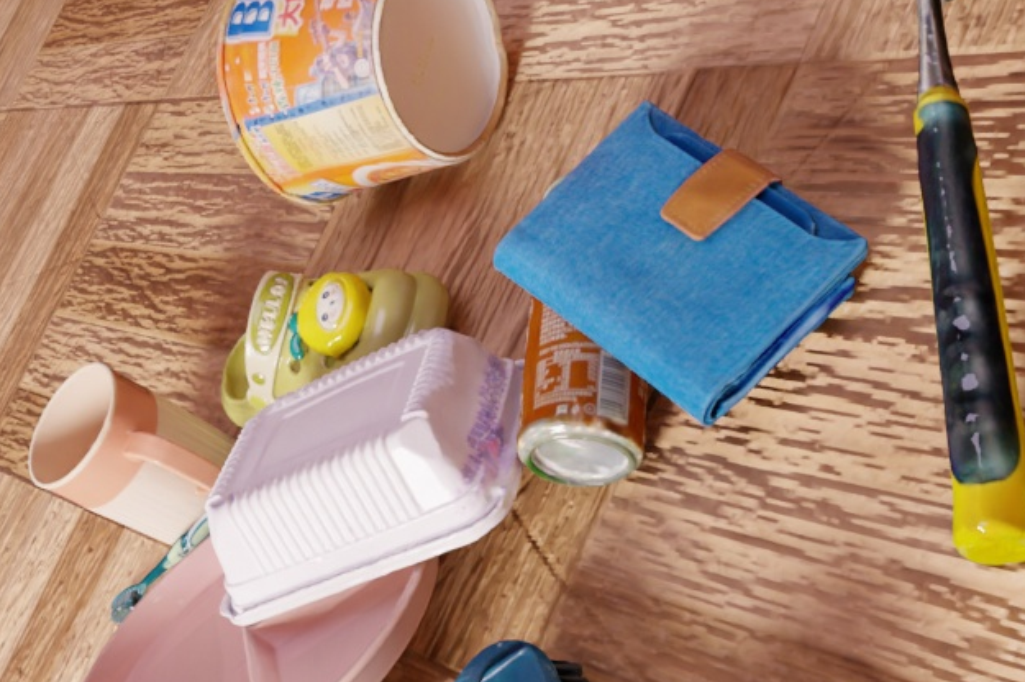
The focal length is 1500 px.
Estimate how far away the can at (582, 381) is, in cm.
70.9
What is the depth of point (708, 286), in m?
0.64
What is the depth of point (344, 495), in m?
0.72
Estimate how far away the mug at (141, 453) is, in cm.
90.6
